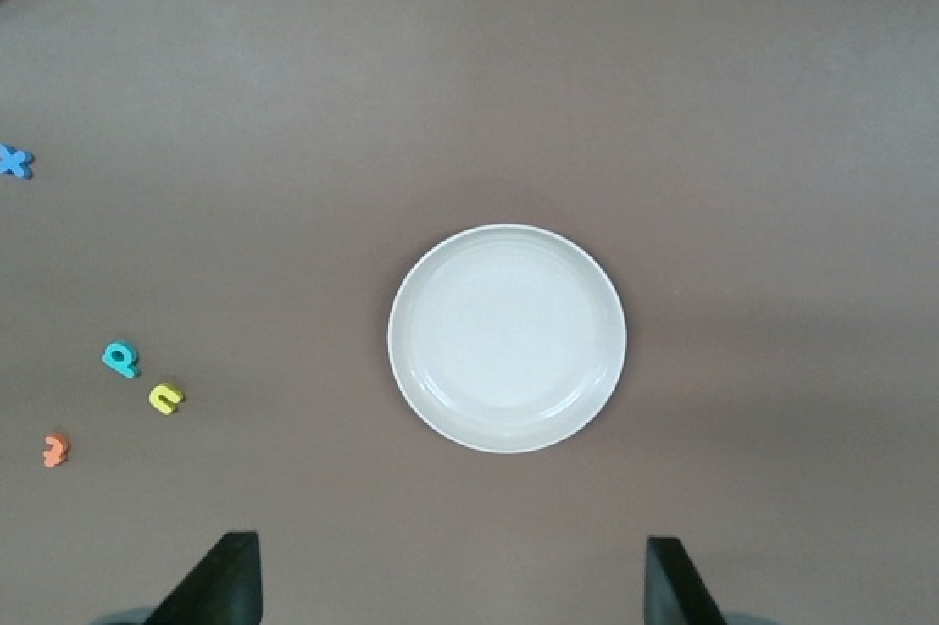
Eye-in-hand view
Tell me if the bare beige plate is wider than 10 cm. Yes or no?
Yes.
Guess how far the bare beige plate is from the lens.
About 56.8 cm.
